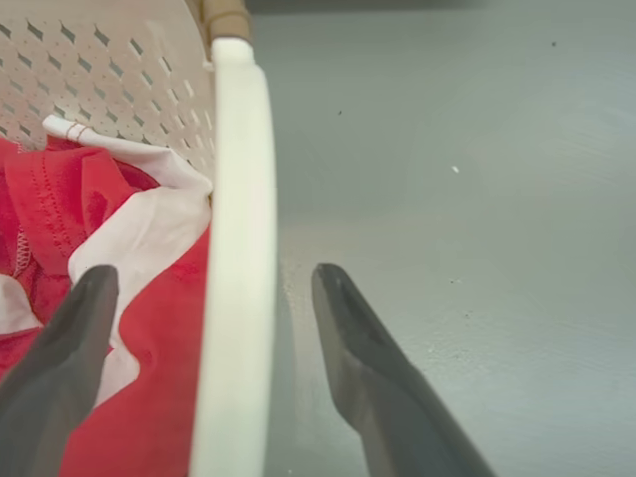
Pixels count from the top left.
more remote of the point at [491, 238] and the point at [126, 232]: the point at [491, 238]
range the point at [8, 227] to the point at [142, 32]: 10.0 cm
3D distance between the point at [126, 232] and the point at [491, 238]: 16.1 cm
